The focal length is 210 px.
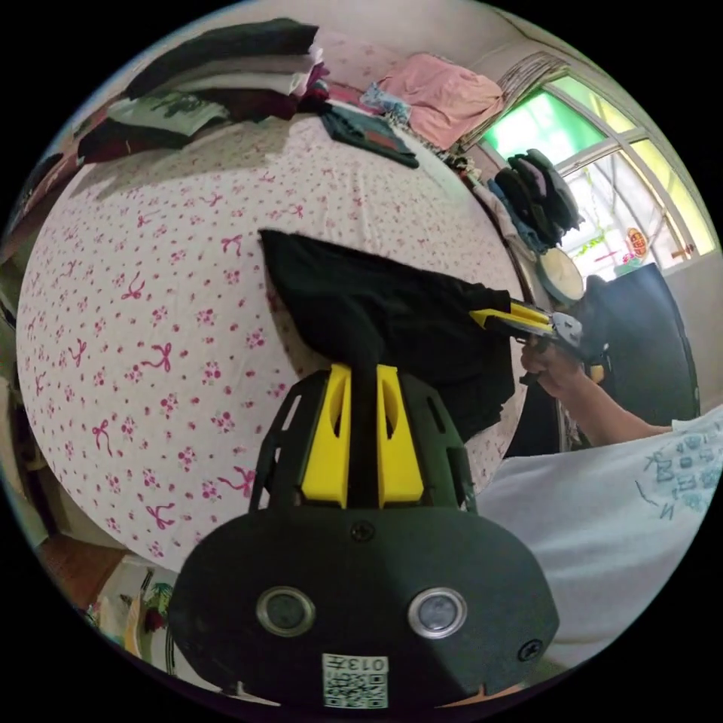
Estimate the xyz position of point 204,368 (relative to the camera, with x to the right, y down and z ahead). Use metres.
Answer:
(-0.164, 0.001, 0.179)

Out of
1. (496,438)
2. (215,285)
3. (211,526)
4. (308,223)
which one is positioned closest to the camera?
(211,526)

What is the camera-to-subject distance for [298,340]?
9.25 inches

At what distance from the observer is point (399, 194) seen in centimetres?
40.9

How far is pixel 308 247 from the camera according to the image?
25.9cm

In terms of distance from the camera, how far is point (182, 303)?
17.5 centimetres

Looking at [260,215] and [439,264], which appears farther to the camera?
[439,264]

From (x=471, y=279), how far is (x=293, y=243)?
42.6cm

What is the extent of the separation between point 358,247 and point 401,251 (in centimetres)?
9.5

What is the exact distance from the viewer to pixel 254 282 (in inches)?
8.64

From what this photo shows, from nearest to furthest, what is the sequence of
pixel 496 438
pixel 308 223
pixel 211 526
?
1. pixel 211 526
2. pixel 308 223
3. pixel 496 438

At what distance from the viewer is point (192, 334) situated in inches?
6.98

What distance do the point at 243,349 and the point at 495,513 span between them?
1.486 feet

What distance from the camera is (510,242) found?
0.710 metres

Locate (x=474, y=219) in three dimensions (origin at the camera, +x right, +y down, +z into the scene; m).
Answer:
(0.403, -0.549, 0.616)

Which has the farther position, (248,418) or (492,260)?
(492,260)

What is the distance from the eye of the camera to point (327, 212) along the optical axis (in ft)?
0.963

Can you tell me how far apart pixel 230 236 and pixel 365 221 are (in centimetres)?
23.0

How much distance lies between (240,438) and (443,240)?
1.830ft

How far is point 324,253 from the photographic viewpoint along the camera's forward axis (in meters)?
0.266

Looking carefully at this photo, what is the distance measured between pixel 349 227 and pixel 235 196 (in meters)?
0.192

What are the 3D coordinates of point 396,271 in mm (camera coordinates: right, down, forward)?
(44, -138, 287)

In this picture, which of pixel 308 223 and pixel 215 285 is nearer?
pixel 215 285
